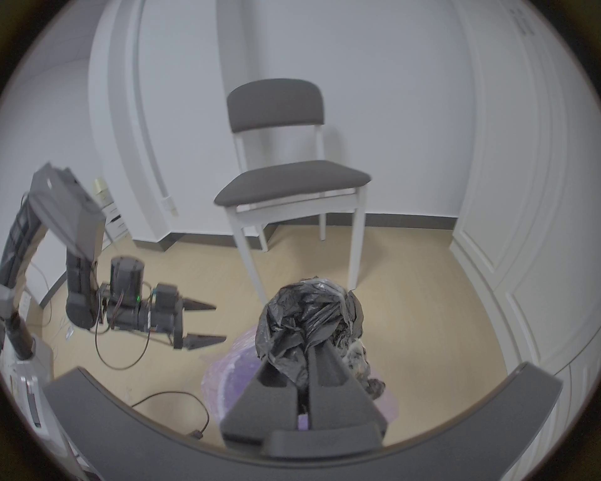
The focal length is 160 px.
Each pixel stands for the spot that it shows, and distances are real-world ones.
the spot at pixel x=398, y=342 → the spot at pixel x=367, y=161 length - 824 millimeters
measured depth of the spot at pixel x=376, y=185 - 831 millimeters
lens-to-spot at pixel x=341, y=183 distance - 353 millimeters
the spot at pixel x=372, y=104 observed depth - 598 millimeters
